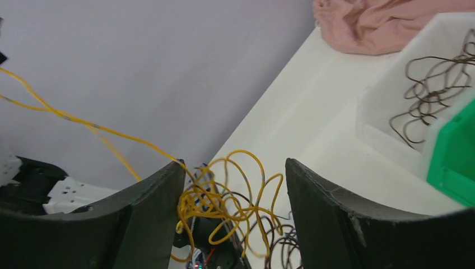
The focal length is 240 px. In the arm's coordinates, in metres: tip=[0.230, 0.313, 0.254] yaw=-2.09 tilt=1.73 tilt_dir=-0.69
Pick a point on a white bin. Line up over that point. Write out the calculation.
White bin: pixel (437, 41)
Spot straight below the gripper: below the picture
Gap right in the picture: about 0.191 m
Gap up in the picture: about 0.215 m
Picture right, in the arm's axes = (cos(yaw), sin(yaw)) = (cos(-2.09), sin(-2.09)) = (-0.496, -0.868)
Picture up, in the arm's axes = (-sin(yaw), cos(yaw)) = (0.868, -0.496)
Move = gap right * picture right + gap up * picture up = 0.191 * (-0.496, -0.868) + 0.215 * (0.868, -0.496) = (0.092, -0.272) m
New position = tip + move = (0.230, 0.313) + (0.092, -0.272) = (0.322, 0.041) m
Length of the move = sqrt(0.092^2 + (-0.272)^2) = 0.287 m
Already lined up (within 0.02 m)? 0.287 >= 0.02, so no
